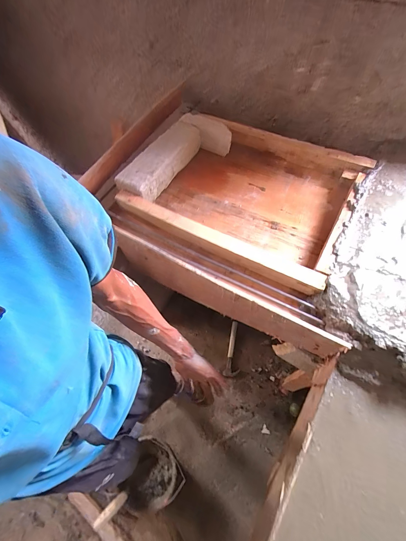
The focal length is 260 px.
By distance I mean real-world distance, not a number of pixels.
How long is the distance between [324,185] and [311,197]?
2.83 inches

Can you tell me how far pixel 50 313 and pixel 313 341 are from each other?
1.581 feet

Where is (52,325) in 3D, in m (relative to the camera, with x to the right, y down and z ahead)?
(-0.144, 0.053, 0.248)

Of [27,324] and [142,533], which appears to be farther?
[142,533]

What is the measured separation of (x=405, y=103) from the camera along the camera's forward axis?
663 millimetres

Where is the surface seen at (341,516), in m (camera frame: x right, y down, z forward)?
(0.224, 0.398, 0.416)

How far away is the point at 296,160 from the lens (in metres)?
0.774

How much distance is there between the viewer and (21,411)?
0.219 m

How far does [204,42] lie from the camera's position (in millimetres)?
827

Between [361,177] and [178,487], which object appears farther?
[178,487]

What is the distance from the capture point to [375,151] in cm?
78.5

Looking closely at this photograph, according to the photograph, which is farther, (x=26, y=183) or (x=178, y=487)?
(x=178, y=487)

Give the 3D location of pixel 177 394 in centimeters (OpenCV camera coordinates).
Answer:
(-12.7, 61.5, 127.8)

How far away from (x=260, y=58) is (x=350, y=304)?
76.8cm

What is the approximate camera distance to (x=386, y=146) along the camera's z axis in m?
0.754

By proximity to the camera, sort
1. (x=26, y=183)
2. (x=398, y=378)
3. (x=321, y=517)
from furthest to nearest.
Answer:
(x=398, y=378) → (x=321, y=517) → (x=26, y=183)

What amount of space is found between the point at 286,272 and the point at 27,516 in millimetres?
1536

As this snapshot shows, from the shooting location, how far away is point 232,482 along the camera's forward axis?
1.128 metres

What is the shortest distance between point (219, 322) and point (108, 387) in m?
0.971

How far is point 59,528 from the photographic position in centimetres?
109.9

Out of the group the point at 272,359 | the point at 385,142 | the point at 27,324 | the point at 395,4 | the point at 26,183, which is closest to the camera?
the point at 26,183

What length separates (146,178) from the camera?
0.667 meters

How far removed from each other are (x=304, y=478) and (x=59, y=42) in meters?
1.602
